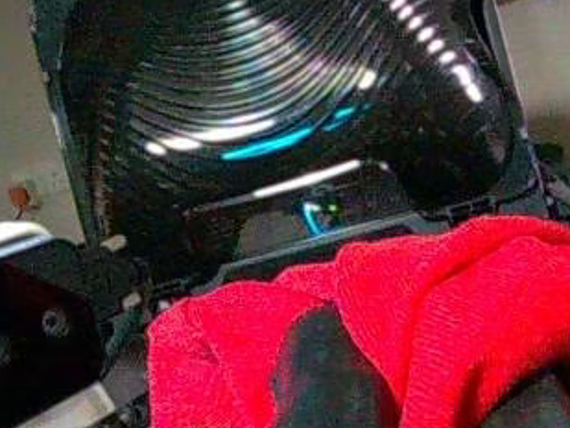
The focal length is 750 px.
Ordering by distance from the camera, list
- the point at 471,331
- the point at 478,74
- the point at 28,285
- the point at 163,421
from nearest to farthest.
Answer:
the point at 471,331 → the point at 163,421 → the point at 28,285 → the point at 478,74

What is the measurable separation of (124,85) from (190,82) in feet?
0.200

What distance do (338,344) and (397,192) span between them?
0.598m

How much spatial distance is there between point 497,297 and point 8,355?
136mm

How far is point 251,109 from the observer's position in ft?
2.199

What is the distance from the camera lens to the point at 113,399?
192mm

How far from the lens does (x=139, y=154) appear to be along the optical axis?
0.691 metres

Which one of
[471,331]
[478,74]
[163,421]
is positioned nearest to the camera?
[471,331]

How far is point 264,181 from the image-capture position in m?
0.681

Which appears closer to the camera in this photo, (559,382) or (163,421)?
(559,382)

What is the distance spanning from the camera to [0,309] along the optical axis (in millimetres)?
175

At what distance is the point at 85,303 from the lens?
19.3 cm

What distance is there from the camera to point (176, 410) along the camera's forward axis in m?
0.116

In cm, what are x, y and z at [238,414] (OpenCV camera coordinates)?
(-0.7, 3.0, 11.1)

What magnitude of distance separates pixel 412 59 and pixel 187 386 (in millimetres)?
554

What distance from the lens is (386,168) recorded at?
2.173 ft

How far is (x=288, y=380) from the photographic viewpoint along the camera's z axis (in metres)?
0.073

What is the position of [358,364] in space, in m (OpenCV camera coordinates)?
(0.007, 0.015, 0.073)

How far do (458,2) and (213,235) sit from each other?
297 millimetres

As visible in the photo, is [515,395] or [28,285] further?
[28,285]

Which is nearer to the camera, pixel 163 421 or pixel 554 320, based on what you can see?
pixel 554 320

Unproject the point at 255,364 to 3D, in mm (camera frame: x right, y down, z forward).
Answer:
(-4, 21, 104)

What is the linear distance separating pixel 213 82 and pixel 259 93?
0.140 feet
